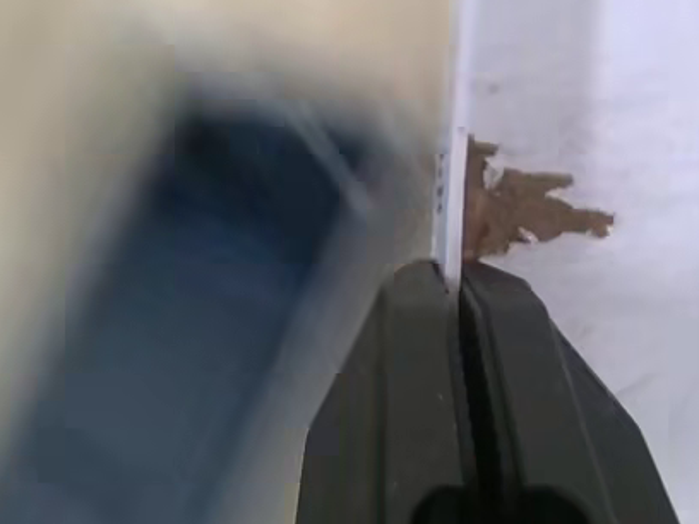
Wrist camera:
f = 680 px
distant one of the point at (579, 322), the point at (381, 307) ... The point at (579, 322)
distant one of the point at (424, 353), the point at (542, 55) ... The point at (542, 55)
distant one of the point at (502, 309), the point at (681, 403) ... The point at (681, 403)
